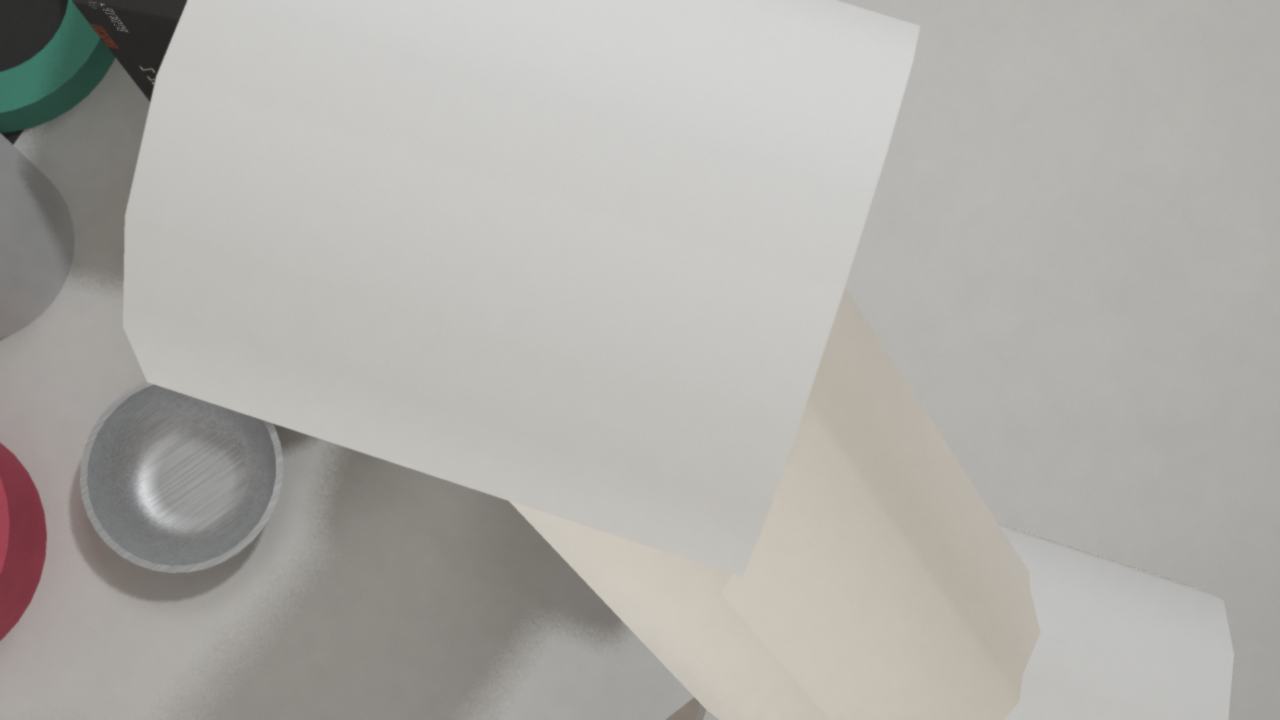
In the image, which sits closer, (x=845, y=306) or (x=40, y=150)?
(x=845, y=306)

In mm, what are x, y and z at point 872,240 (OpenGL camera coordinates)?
(106, 55, -809)

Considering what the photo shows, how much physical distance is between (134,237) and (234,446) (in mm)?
501

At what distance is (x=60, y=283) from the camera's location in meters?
0.799

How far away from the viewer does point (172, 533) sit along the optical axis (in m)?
0.775

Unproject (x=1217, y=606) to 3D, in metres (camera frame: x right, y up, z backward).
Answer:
(0.145, -0.062, -0.444)

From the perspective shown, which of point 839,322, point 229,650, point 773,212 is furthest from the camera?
point 229,650

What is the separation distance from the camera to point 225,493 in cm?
78.0

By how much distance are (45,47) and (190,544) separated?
0.235m

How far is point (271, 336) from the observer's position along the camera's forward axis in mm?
302

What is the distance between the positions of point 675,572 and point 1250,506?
0.505 m

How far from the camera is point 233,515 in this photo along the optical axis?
0.777 metres

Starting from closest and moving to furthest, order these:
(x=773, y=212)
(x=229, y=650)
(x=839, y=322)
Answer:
(x=773, y=212), (x=839, y=322), (x=229, y=650)

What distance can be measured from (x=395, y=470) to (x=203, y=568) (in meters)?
0.093

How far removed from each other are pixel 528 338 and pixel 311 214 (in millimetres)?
41

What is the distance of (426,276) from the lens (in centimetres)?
29.0

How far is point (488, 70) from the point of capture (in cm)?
28.9

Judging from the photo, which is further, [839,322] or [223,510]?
[223,510]

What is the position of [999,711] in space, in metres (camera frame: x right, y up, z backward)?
(0.083, -0.081, -0.410)

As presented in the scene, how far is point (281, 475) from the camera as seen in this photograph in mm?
757

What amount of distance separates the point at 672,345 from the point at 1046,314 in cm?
54.6

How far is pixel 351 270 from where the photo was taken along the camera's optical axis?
291 mm
